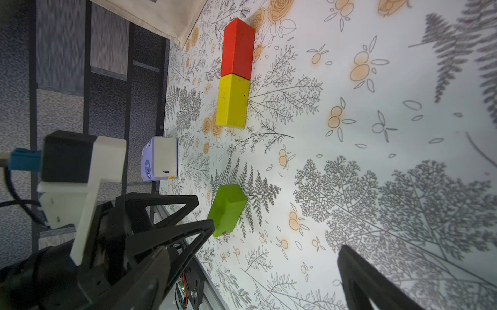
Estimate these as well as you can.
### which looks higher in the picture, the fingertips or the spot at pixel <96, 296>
the fingertips

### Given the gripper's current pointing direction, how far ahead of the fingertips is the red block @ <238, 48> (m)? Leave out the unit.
0.180

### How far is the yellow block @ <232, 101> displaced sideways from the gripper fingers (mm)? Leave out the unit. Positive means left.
25

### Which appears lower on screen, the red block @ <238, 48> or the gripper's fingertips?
the gripper's fingertips

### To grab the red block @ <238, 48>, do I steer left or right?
left

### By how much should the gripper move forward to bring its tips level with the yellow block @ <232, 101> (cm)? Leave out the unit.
15.8

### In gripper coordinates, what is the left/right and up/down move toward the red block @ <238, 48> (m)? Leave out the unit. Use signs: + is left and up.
0.017, 0.103

